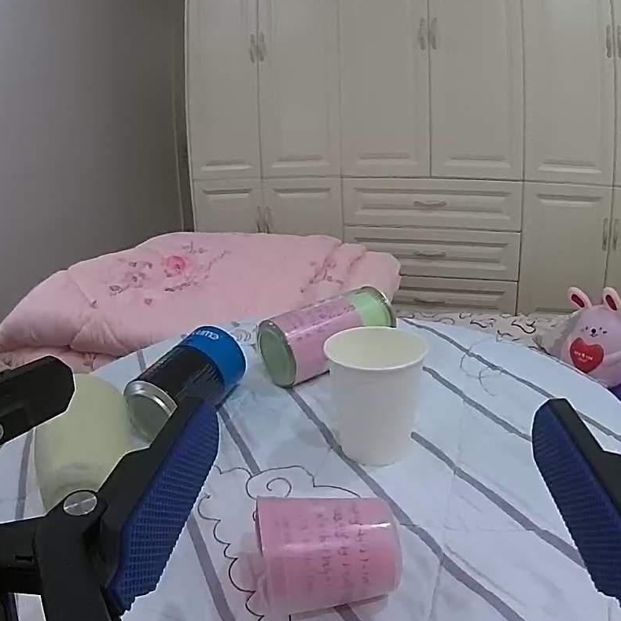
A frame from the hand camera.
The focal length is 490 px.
Which is at less depth: the pink cup near 327,553 or the white paper cup near 380,412? -> That would be the pink cup.
Quick one: is the white paper cup near 380,412 under 10 cm wide? -> yes
Compute the norm of the vector from the pink cup near 327,553 to the white paper cup near 380,412. I need it in cm. -> Roughly 12.7 cm in a straight line.
What would the white paper cup near 380,412 measure tip to tip, in cm? -> Probably 10.3 cm.
